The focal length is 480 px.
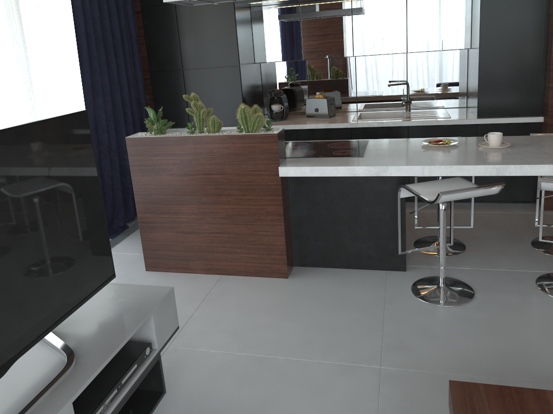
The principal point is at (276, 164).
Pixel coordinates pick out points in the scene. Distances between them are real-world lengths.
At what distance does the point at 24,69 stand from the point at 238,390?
2.51 m

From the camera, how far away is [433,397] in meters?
1.99

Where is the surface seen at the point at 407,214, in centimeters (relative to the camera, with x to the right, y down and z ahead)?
(112, 43, 406)

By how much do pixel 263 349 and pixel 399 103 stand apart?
123 inches

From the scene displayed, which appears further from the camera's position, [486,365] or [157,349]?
[486,365]

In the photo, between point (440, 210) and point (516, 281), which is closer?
point (440, 210)

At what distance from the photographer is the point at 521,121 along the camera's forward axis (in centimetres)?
390

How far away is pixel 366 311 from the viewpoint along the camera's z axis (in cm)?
266

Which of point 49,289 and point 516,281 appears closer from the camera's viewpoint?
point 49,289

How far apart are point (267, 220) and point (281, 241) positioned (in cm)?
16

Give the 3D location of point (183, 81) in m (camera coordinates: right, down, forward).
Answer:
(-0.89, -0.80, 4.57)

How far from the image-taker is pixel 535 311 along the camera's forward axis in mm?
2538

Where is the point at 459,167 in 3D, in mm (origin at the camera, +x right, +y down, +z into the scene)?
(1008, 16, 2629)

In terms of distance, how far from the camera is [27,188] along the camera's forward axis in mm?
1527

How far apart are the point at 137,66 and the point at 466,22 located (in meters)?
3.04

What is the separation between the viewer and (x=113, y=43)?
4184 millimetres

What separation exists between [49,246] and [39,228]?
81 mm

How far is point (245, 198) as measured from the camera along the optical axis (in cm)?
303

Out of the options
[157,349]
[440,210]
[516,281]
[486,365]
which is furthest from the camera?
[516,281]

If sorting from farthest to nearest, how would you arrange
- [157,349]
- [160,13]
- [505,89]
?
[160,13]
[505,89]
[157,349]

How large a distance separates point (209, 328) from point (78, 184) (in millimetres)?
1238

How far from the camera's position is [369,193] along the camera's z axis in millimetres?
3006

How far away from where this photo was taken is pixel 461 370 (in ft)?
7.02
